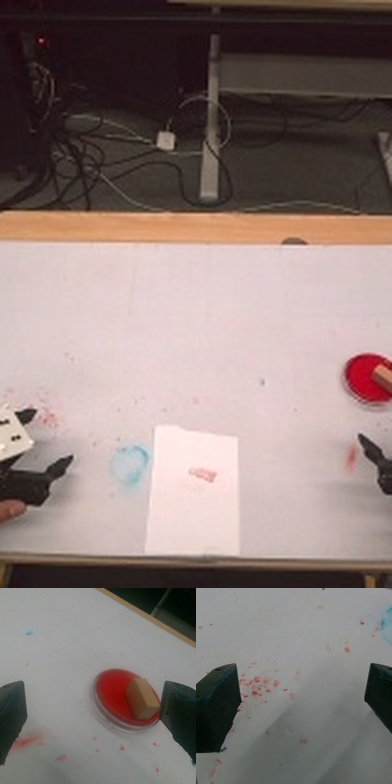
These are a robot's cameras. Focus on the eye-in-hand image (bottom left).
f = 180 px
Checking: how far is the little wooden block near (142, 698) from my camera right now? -> about 6.3 in
Please, the length of the little wooden block near (142, 698)? -> about 1.6 in
Give me the width of the little wooden block near (142, 698), please. -> about 1.0 in
